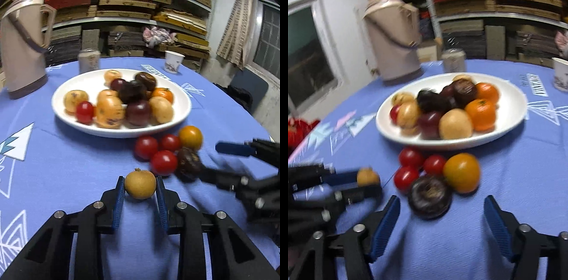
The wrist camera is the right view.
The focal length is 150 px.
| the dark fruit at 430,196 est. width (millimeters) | 40 |
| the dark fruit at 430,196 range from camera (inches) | 5.3 |
